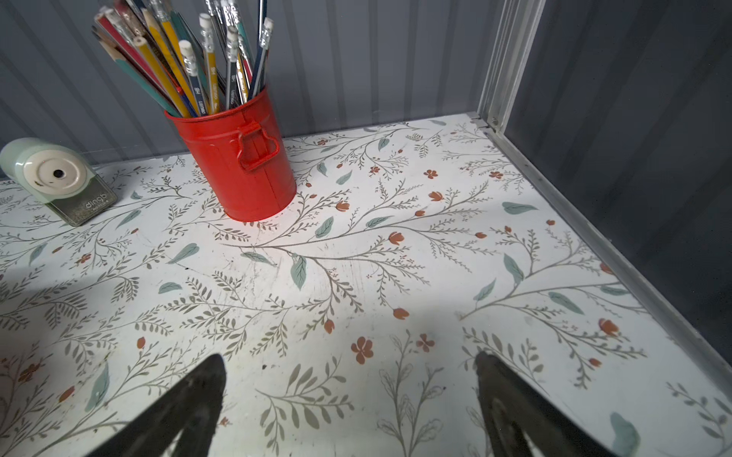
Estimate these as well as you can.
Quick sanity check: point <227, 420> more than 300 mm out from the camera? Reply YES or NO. NO
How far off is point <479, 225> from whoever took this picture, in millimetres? 255 mm
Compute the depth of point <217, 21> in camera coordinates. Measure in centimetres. 24.5 cm
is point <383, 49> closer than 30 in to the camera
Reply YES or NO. YES
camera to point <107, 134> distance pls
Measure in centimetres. 42.8 cm
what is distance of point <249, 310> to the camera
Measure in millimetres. 219 mm
